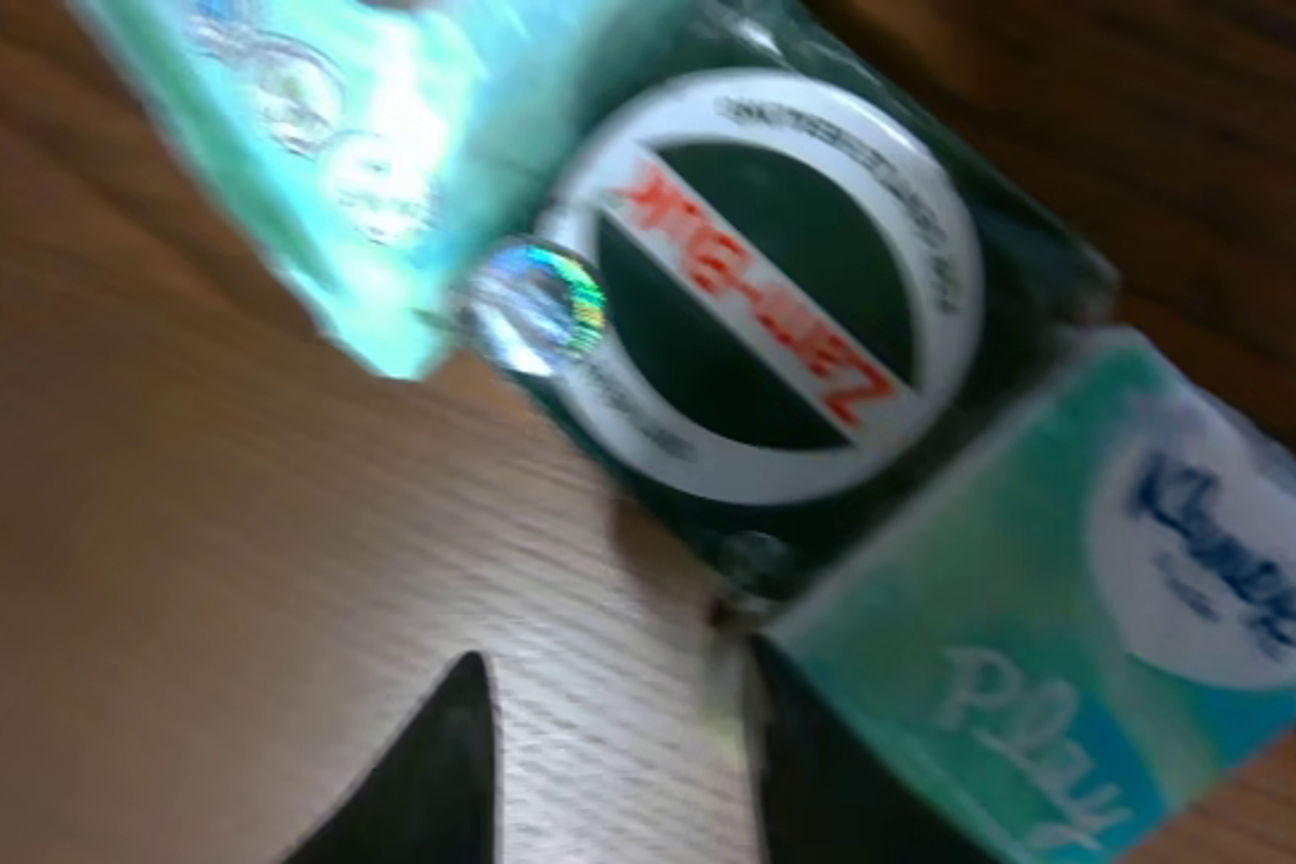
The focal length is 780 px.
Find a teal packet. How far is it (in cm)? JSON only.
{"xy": [1090, 625], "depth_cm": 8.9}
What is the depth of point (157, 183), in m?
0.139
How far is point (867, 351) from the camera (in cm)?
9.9
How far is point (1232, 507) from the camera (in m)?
0.088
